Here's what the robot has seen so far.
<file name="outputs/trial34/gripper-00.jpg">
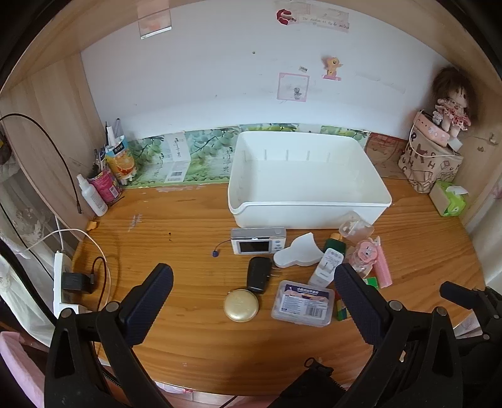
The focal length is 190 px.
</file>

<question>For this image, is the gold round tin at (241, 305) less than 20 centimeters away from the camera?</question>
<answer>no</answer>
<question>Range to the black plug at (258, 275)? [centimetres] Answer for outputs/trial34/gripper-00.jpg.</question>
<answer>29.1</answer>
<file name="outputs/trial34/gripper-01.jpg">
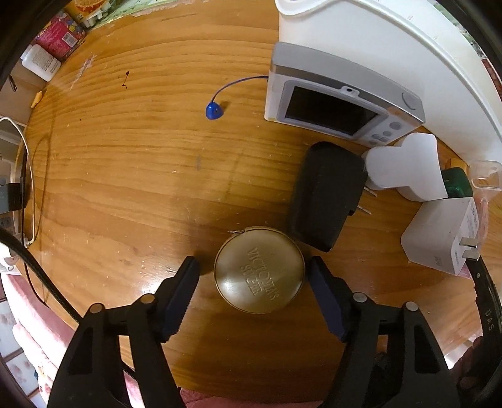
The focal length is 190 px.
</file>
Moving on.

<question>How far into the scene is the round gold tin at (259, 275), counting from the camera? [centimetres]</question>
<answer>10.1</answer>
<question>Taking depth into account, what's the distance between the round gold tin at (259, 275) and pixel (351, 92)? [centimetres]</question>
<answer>10.4</answer>
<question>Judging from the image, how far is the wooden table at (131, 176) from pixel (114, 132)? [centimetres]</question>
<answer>4.7</answer>
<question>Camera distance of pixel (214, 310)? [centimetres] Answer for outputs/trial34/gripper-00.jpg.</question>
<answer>27.7</answer>
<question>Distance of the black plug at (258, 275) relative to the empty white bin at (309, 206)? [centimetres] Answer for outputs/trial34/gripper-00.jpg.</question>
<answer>13.7</answer>
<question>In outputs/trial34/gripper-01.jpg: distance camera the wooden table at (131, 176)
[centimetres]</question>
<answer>12.1</answer>
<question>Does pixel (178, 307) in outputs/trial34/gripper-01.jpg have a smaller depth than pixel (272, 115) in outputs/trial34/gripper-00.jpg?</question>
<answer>yes</answer>
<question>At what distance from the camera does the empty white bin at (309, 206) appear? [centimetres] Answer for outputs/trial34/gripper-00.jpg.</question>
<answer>30.5</answer>
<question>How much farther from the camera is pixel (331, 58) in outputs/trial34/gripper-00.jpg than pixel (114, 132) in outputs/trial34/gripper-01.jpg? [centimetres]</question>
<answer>18.7</answer>
